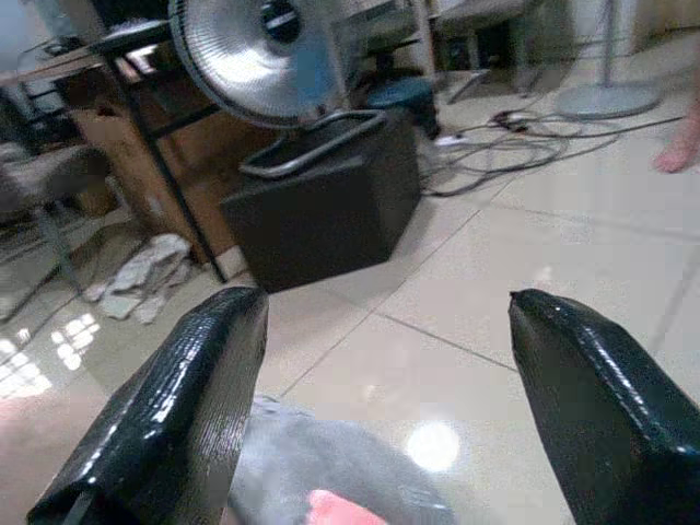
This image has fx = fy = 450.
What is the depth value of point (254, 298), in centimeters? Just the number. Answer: 9.7
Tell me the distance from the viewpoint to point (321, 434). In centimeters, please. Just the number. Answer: 48.7
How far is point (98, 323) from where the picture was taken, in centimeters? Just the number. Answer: 127.1
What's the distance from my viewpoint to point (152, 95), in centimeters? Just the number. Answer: 108.9
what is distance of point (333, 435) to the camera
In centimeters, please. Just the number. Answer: 50.3
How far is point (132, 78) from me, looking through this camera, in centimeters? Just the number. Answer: 105.7
